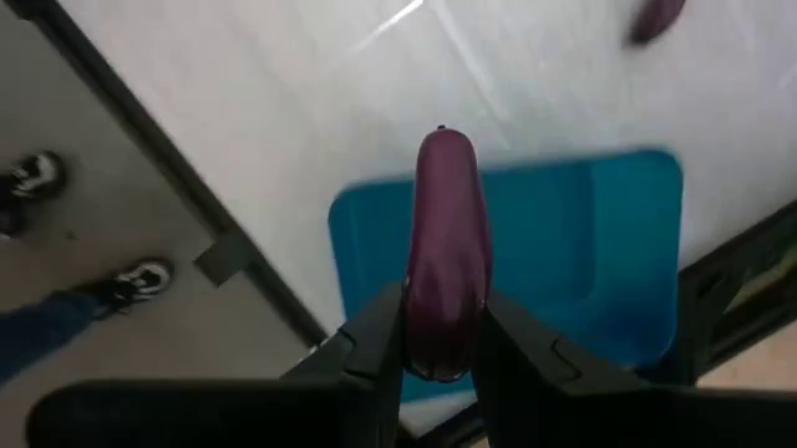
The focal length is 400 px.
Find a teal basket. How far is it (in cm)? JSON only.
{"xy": [610, 237], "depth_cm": 28.8}
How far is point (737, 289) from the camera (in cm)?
29.8
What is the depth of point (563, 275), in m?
0.291
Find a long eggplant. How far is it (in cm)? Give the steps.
Pixel: (442, 254)
Edges: (438, 380), (463, 134)
Span in pixels = √((463 - 438)² + (380 - 134)²) = 247 px
Physical span ≈ 5.9 cm
Distance = focal length × physical span / span in pixels = 400 × 5.9 / 247 = 9.6 cm
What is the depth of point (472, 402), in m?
0.311
